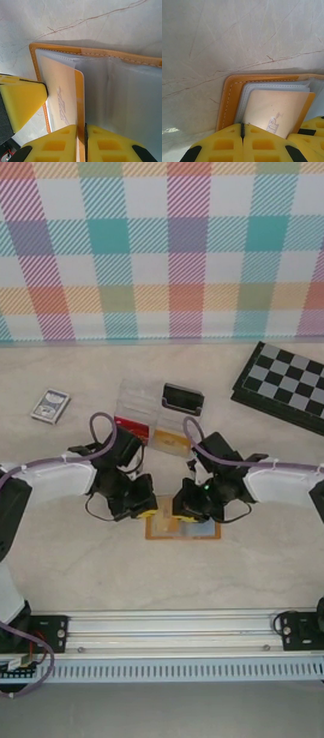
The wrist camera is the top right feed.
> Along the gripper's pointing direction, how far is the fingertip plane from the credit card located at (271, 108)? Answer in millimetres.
9 mm
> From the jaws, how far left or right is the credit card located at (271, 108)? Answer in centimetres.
right: 2.0 cm
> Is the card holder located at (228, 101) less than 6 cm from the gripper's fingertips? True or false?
true
